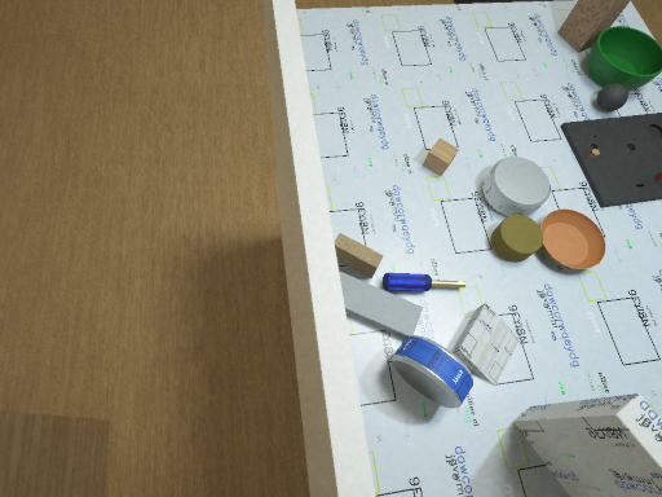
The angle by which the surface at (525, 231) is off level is 0 degrees.
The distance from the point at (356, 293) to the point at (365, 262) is 4.0 cm.
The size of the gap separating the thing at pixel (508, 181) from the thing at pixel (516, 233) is 1.0 cm.
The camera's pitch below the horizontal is 66 degrees.
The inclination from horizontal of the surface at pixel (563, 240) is 0 degrees.
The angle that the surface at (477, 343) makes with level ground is 28 degrees.
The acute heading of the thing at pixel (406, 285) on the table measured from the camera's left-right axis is 1 degree.
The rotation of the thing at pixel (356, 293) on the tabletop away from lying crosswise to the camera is 23 degrees.
